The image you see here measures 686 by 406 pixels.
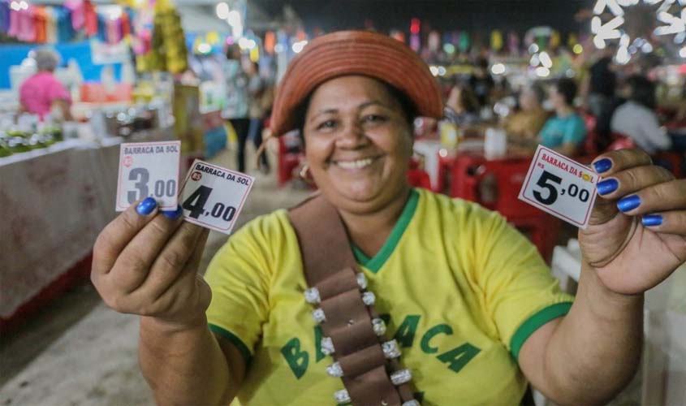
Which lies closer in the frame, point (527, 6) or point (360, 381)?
point (360, 381)

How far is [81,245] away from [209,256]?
34.9 inches

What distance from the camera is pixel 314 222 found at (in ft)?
4.30

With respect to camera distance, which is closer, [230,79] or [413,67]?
[413,67]

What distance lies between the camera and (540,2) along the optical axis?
14461 millimetres

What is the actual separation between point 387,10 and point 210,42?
506 centimetres

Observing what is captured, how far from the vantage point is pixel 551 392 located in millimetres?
1100

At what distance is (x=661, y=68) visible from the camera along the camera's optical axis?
13.3 m

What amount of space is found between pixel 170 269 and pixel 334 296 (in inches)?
16.9

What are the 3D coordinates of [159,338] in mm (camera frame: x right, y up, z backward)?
(-325, -240, -944)

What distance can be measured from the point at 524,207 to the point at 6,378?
10.2 ft

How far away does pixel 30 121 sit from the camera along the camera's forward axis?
14.7 ft

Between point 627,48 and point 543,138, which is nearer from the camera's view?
point 627,48

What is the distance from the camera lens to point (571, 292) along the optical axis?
174cm

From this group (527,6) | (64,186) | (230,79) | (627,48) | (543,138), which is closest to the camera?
(627,48)

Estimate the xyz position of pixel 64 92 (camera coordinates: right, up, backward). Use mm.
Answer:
(-2838, 1129, -5430)

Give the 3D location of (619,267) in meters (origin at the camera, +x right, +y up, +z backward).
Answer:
(0.47, -0.11, -0.90)

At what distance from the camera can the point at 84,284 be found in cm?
371

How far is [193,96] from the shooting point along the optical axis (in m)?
6.54

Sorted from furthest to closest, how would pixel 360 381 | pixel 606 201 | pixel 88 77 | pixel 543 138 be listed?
1. pixel 88 77
2. pixel 543 138
3. pixel 360 381
4. pixel 606 201

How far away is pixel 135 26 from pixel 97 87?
6.06 ft

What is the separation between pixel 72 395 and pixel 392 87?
6.02 feet

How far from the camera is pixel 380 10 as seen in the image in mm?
14859
